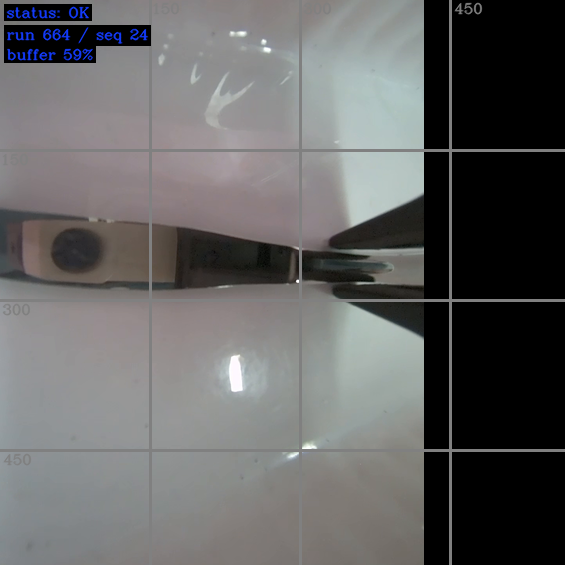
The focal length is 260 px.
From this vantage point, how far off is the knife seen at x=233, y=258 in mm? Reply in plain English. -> Its depth is about 70 mm.
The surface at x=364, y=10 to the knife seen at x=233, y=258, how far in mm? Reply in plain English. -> I get 101 mm.
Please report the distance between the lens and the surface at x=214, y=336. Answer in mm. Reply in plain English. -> 68 mm or so.
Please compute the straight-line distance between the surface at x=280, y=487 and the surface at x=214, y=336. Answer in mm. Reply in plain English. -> Best guess: 45 mm.
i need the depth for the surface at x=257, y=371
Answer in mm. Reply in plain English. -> Roughly 74 mm.
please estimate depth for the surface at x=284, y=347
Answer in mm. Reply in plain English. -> Close to 78 mm.
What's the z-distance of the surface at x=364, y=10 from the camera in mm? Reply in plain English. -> Its depth is about 88 mm.
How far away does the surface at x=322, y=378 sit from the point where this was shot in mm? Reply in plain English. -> It's roughly 85 mm from the lens.
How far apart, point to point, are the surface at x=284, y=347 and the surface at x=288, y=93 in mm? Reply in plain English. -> Just about 75 mm.
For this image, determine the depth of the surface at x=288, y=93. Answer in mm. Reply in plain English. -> I'd estimate 77 mm.
